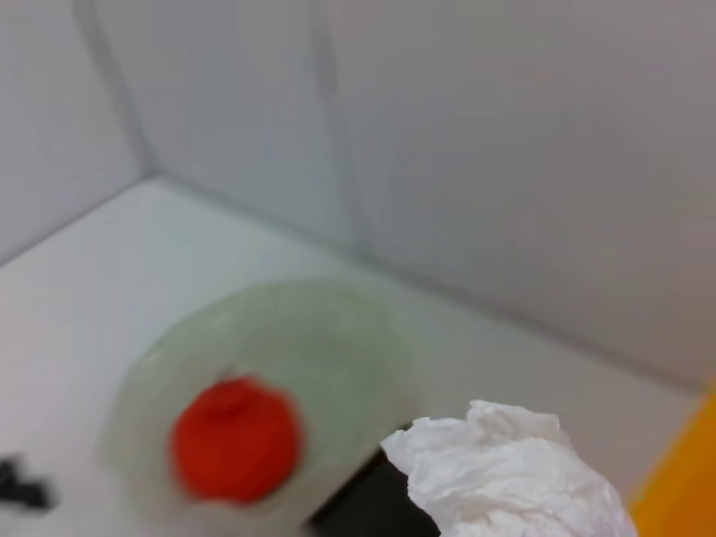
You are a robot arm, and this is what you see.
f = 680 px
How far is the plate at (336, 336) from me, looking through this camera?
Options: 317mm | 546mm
546mm

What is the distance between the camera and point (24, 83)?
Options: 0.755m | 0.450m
0.755m

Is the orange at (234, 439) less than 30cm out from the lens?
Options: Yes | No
No

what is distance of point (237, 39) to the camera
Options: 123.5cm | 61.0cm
61.0cm

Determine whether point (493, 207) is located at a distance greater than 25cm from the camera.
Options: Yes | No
Yes

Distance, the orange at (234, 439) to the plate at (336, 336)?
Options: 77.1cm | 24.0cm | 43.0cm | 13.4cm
13.4cm

